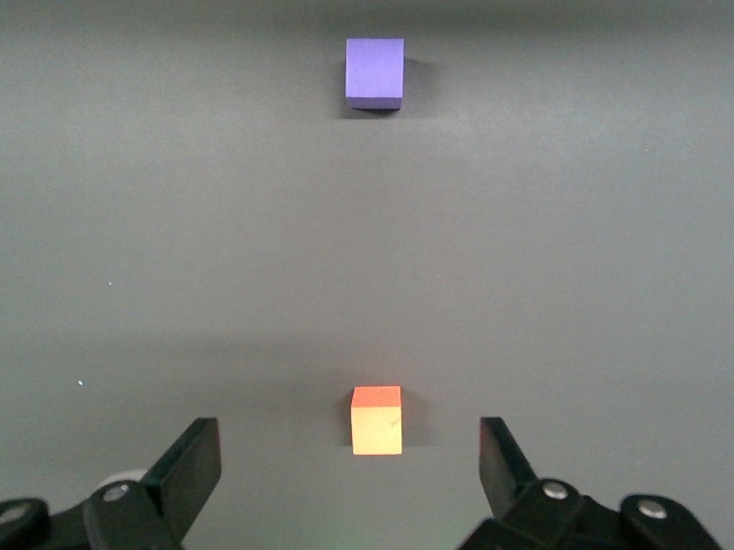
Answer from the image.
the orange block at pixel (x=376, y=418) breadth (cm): 6
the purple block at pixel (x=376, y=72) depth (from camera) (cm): 48
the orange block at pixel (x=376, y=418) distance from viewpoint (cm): 53
